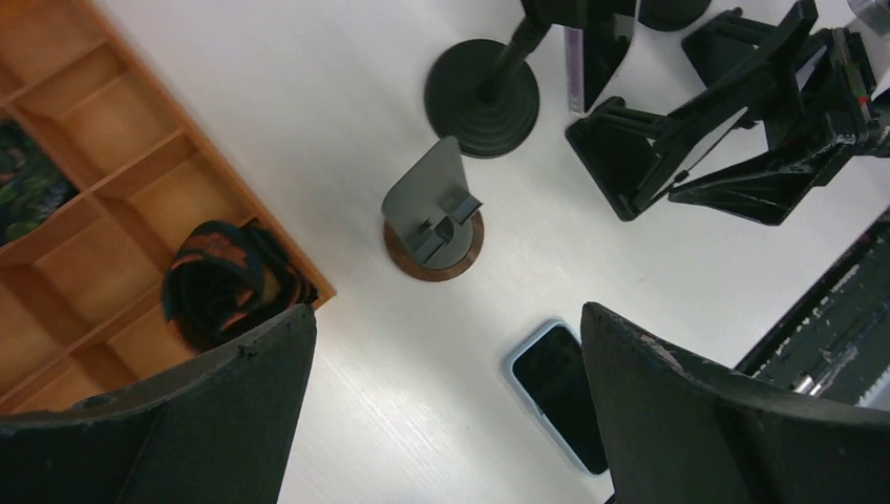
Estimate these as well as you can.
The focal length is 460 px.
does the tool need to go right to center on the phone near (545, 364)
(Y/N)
Y
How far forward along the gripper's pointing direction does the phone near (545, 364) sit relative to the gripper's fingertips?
4.4in
